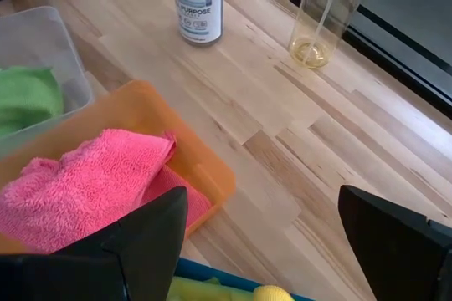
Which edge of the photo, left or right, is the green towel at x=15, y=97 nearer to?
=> Left.
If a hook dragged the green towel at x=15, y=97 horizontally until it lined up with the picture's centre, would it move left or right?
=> Right.
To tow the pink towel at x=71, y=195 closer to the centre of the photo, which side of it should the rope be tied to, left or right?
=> Right.
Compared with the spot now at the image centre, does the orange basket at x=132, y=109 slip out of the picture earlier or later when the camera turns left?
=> Later.
